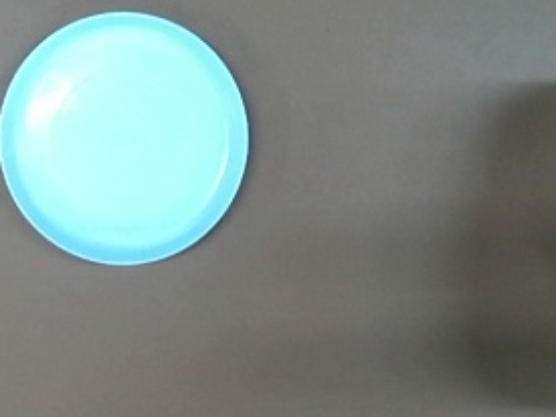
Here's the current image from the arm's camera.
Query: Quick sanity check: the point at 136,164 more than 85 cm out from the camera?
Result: Nope.
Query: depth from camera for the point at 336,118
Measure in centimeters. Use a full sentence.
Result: The point at 336,118 sits 61.9 cm from the camera.
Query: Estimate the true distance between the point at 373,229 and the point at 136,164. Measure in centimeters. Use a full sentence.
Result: In the real scene, the point at 373,229 and the point at 136,164 are separated by 19.0 cm, point to point.
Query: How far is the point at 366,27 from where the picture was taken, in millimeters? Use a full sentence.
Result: The range from the camera to the point at 366,27 is 617 mm.
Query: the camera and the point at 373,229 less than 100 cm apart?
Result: Yep.
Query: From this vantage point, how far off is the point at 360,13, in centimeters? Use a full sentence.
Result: From the lens, the point at 360,13 is about 61.6 cm away.
